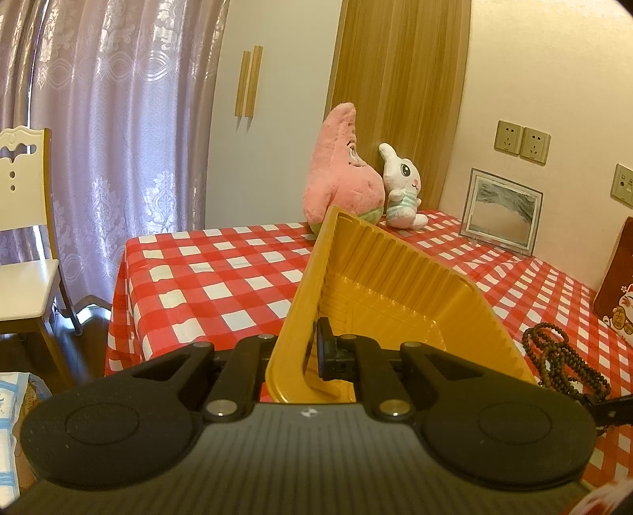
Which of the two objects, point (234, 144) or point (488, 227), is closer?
point (488, 227)

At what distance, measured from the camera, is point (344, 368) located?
93 mm

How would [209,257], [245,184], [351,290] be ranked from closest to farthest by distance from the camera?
[351,290], [209,257], [245,184]

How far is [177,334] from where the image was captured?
0.820ft

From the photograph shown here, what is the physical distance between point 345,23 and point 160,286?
1.855 feet

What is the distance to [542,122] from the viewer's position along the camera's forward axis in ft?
1.854

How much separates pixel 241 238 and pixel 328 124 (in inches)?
9.98

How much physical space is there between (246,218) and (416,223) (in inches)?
20.80

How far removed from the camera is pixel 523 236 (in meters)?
0.615

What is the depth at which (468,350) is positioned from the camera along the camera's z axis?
0.261 m

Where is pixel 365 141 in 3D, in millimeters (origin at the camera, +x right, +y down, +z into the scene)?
(123, -241, 611)

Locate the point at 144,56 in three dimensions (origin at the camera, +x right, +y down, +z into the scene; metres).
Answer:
(-0.677, -0.800, 0.879)

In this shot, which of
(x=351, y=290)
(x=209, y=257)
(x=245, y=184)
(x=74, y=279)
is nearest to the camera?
(x=351, y=290)

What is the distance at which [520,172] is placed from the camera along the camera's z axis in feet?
2.159

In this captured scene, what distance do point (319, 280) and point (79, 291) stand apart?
145.3 cm

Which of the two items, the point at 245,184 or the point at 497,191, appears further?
the point at 245,184

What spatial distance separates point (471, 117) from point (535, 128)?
0.711 feet

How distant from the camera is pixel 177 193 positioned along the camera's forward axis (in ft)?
4.042

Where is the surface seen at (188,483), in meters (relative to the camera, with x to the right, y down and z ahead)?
(-0.021, 0.041, 0.037)

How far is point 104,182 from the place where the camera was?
100.1cm

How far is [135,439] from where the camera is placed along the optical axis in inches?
1.72

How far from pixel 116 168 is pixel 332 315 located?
1.195 meters

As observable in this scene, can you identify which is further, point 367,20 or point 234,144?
point 234,144
